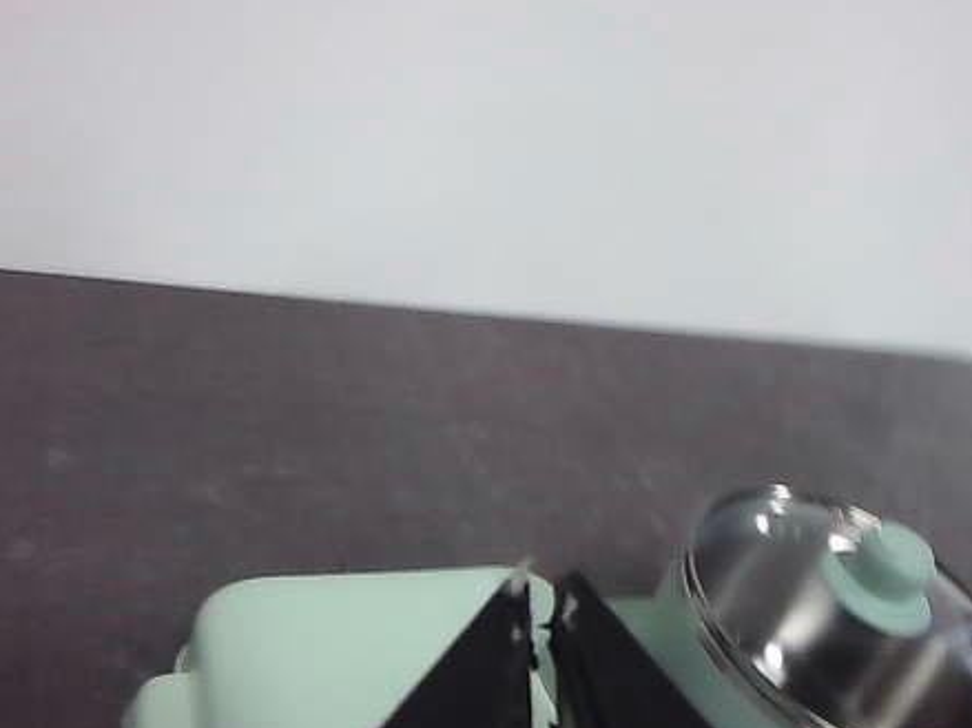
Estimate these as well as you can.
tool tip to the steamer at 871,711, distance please roughly 33.0 cm
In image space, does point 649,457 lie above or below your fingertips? above
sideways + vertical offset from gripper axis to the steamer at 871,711 right: 13.1 cm, down: 20.1 cm
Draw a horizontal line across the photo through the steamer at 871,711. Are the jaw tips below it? no
